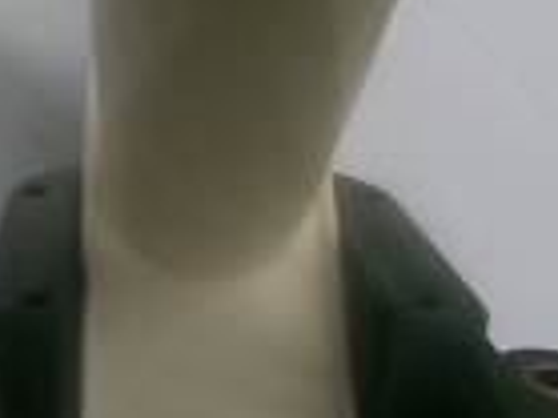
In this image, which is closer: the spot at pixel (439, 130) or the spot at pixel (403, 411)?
spot at pixel (403, 411)
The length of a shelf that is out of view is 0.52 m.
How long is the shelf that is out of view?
The shelf is 0.52 m long.
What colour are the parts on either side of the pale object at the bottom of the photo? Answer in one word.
Black
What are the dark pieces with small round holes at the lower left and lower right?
They look like parts of the gripper that the camera is mounted on.
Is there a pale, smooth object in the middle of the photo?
Yes, a pale, smooth object fills the middle of the photo.
